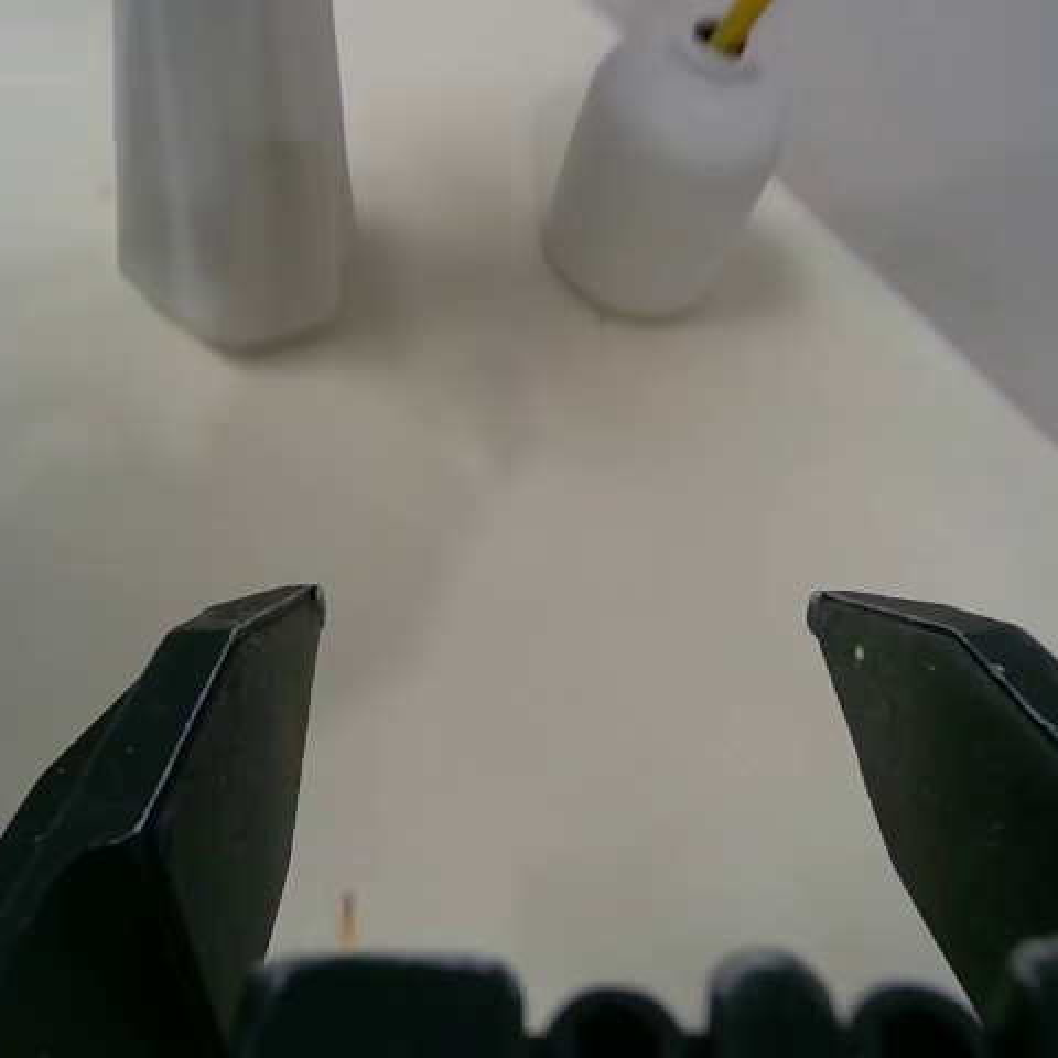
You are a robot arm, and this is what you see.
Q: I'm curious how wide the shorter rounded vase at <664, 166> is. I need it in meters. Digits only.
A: 0.071
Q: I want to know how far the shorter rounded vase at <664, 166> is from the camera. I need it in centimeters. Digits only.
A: 29.5
